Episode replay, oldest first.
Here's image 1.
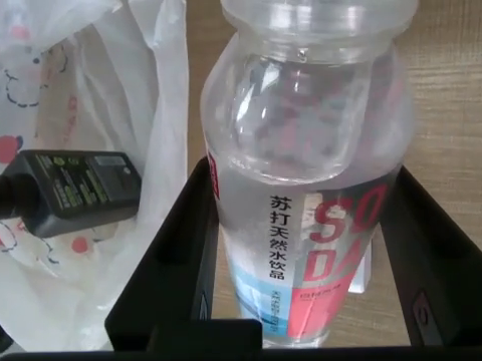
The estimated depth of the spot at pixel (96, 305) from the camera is 23 cm.
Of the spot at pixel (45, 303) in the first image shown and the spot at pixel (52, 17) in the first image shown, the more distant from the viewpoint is the spot at pixel (52, 17) in the first image shown.
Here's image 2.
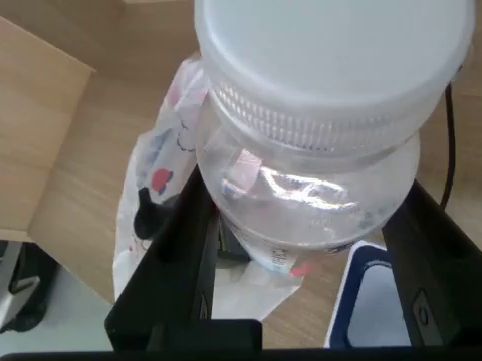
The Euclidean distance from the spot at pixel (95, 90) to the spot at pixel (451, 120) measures 57 cm.
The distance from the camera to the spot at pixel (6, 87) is 54 cm.
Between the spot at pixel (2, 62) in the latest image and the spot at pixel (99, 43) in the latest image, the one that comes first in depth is the spot at pixel (2, 62) in the latest image.
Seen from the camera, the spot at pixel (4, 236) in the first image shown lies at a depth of 29 cm.
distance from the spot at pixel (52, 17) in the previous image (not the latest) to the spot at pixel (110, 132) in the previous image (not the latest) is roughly 11 cm
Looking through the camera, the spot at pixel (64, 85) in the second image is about 61 cm away.
